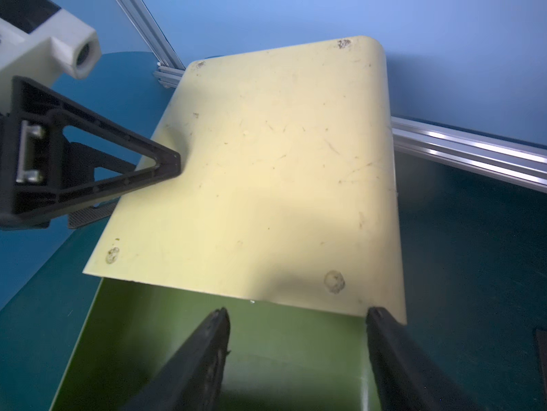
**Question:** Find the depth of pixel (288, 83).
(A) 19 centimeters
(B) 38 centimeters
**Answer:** A

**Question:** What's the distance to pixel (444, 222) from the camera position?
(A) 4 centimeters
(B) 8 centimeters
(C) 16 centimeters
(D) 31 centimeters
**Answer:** D

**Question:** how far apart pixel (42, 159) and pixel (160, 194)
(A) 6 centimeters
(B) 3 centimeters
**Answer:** A

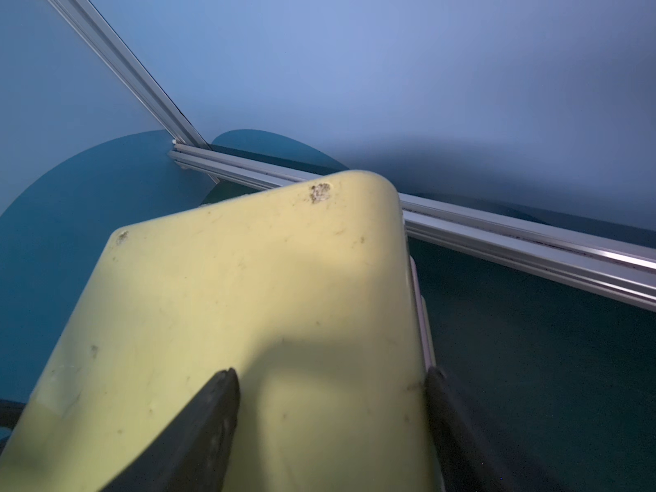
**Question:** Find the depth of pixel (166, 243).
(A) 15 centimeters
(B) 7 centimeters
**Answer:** A

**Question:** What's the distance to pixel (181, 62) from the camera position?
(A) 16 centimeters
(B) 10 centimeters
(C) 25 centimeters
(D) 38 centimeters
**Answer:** D

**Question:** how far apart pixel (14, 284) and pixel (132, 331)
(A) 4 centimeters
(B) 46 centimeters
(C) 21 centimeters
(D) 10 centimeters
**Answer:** B

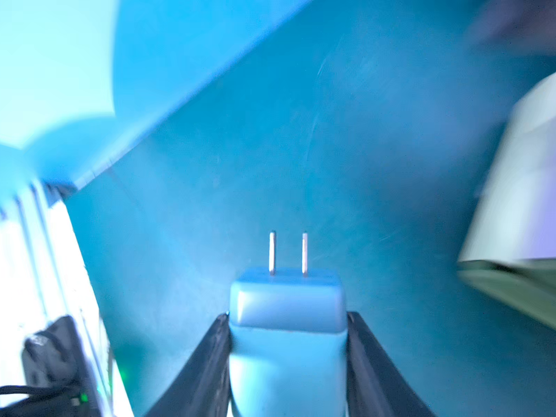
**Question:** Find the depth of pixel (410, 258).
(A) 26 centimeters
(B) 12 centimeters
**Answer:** A

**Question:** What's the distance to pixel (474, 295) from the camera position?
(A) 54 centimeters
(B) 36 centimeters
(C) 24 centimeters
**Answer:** C

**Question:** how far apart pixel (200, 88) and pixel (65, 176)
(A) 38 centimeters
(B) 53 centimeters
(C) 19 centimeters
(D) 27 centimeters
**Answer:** D

